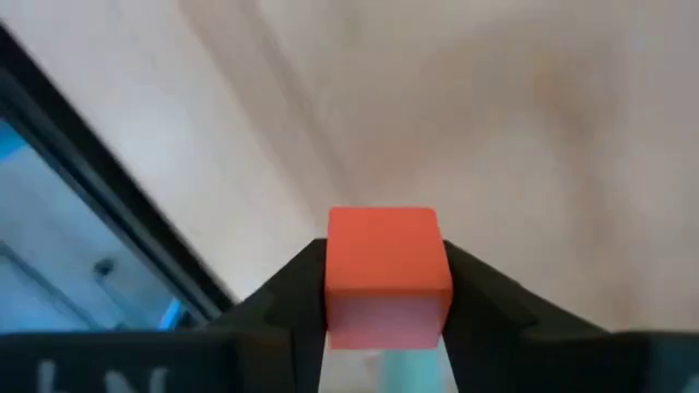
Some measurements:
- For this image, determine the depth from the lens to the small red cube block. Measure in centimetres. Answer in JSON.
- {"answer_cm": 8.4}
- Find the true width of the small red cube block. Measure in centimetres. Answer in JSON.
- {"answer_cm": 2.9}
